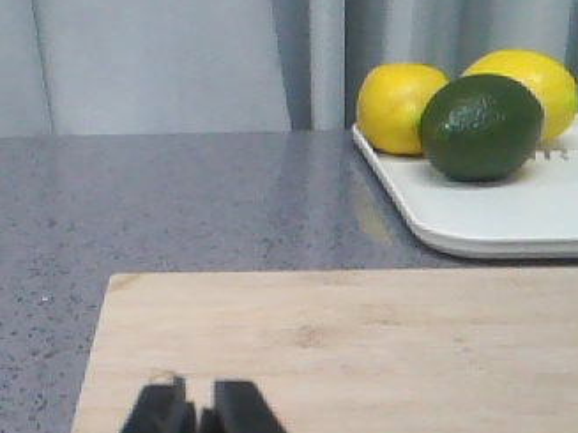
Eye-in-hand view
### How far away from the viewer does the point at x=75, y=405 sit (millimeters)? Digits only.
299

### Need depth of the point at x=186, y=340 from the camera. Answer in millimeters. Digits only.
317

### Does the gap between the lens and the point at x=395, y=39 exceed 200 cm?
No

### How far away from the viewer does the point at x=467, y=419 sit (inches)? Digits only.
10.9

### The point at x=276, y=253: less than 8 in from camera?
No

